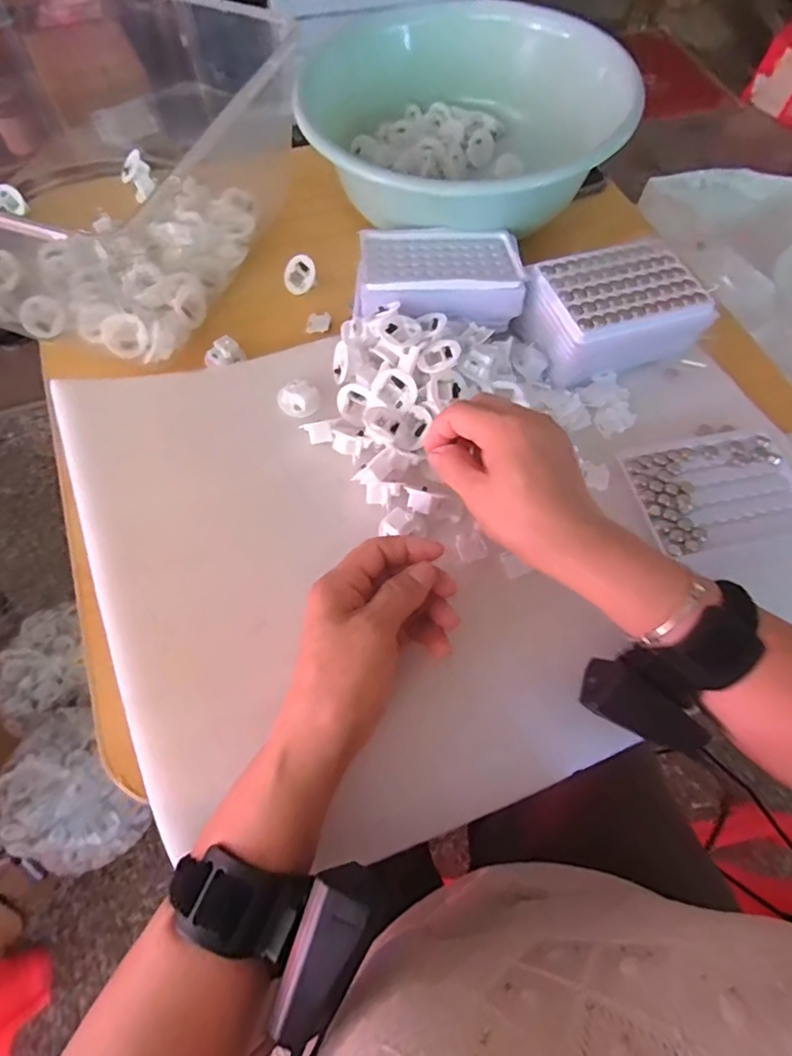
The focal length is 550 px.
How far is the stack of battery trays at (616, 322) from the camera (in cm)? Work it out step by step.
Edge pixels: (518, 335), (700, 281)
Actual size ≈ 15.4 cm
Size in the image = √((700 - 518)² + (335 - 281)²) = 190 px
Distance from the camera = focal length · actual size / size in the image = 550 · 15.4 / 190 = 44.6 cm
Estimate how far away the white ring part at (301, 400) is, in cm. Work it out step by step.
Edge pixels: (276, 400), (320, 400)
Actual size ≈ 3.3 cm
Size in the image = 320 - 276 = 44 px
Distance from the camera = focal length · actual size / size in the image = 550 · 3.3 / 44 = 41.2 cm
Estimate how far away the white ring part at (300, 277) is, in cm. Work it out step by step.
Edge pixels: (300, 253), (300, 296)
Actual size ≈ 3.8 cm
Size in the image = 296 - 253 = 43 px
Distance from the camera = focal length · actual size / size in the image = 550 · 3.8 / 43 = 48.6 cm
